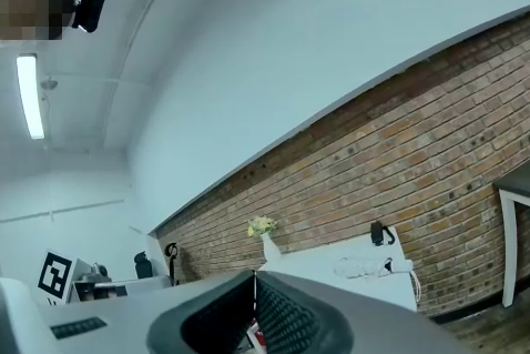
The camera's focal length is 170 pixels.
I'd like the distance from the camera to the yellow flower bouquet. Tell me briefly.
104.9 cm from the camera.
